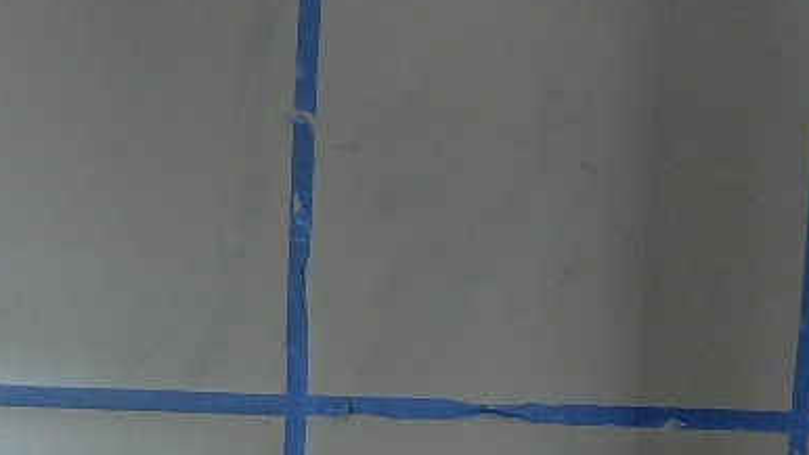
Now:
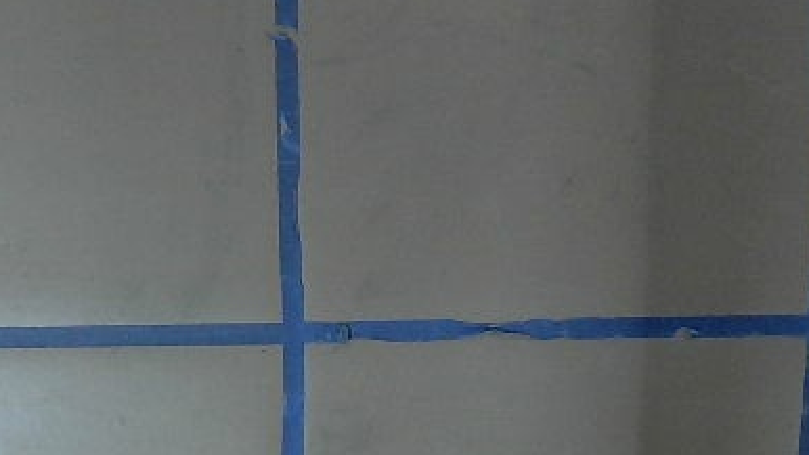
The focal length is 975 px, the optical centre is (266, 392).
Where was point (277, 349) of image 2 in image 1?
[280, 420]
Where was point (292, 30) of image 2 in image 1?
[310, 115]
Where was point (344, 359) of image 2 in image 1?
[345, 433]
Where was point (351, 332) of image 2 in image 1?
[352, 407]
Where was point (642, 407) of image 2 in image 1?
out of view
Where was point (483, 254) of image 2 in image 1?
[483, 338]
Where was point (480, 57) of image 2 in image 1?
[489, 151]
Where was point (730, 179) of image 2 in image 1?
[721, 279]
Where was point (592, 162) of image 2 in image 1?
[591, 256]
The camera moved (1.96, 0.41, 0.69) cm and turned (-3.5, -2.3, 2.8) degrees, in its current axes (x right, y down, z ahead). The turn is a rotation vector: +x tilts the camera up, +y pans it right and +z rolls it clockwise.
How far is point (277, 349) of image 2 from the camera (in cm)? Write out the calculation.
Match in image 1: (280, 420)
Lens distortion: small
Corrected for the turn = (280, 420) rotated by (3.5, 2.3, -2.8) degrees = (319, 359)
Disparity in x = 319 − 277 = 42 px
Pixels from centre = 319 − 266 = 53 px
Depth = (focal length × move right − pixels from centre × move ahead) / disparity = (975 × 1.96 − 53 × 0.69) / 42 = (1911 − 36.57) / 42 = 1874.43 / 42 = 44.6 cm
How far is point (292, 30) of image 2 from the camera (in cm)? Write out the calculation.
Match in image 1: (310, 115)
Lens distortion: small
Corrected for the turn = (310, 115) rotated by (3.5, 2.3, -2.8) degrees = (335, 46)
Disparity in x = 335 − 292 = 43 px
Pixels from centre = 335 − 266 = 69 px
Depth = (focal length × move right − pixels from centre × move ahead) / disparity = (975 × 1.96 − 69 × 0.69) / 43 = (1911 − 47.61) / 43 = 1863.39 / 43 = 43.3 cm
